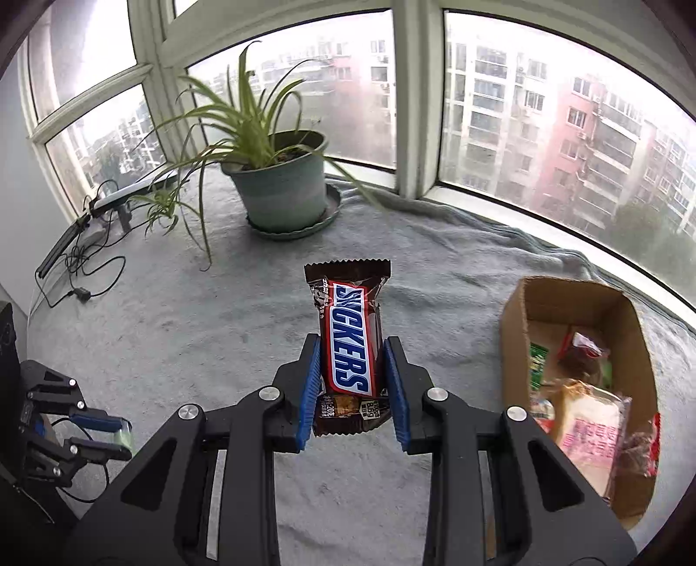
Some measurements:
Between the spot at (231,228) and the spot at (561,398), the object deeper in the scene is the spot at (231,228).
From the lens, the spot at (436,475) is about 2.0 inches away.
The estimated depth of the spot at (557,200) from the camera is 11.5 inches.
